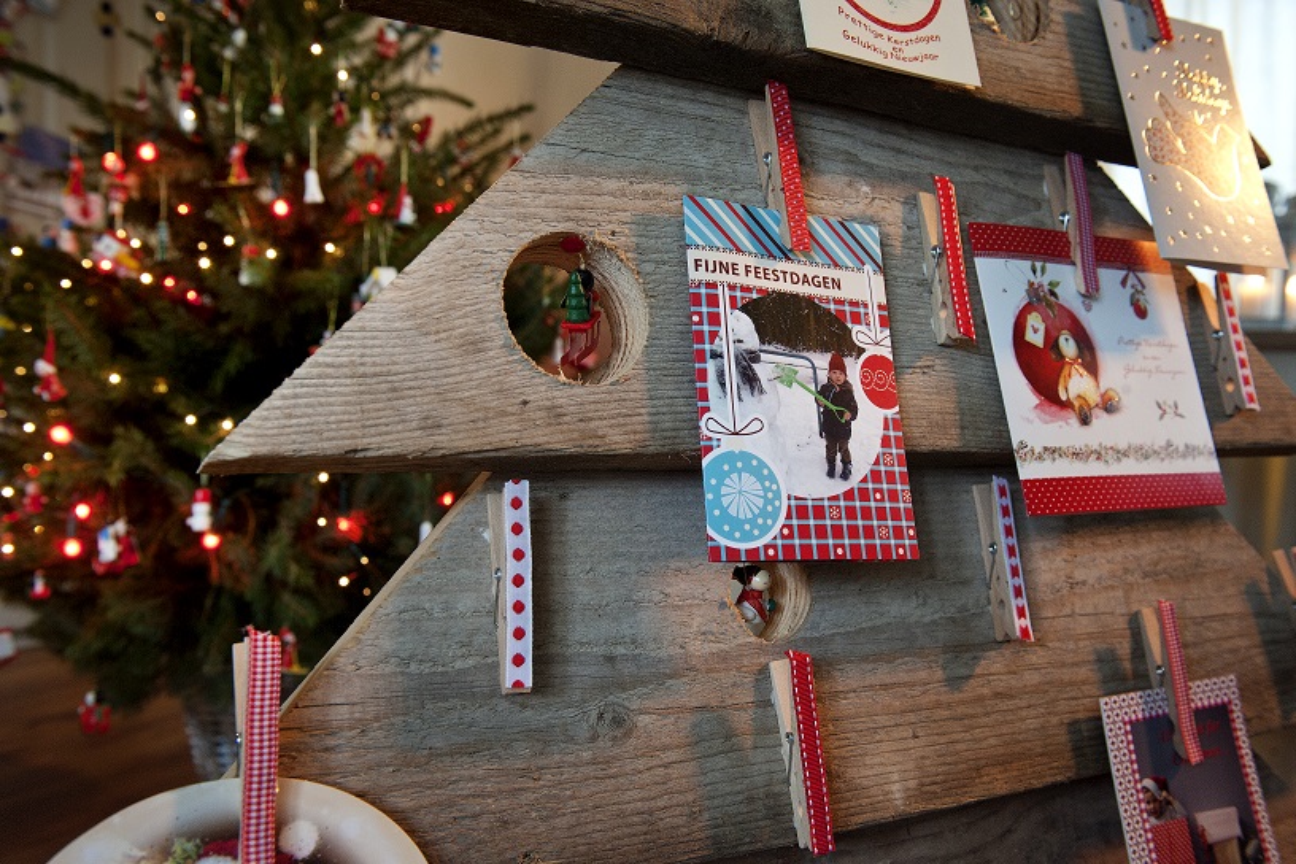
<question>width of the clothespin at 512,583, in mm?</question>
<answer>12 millimeters</answer>
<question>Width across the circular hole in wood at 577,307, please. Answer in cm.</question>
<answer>5.1 centimeters</answer>
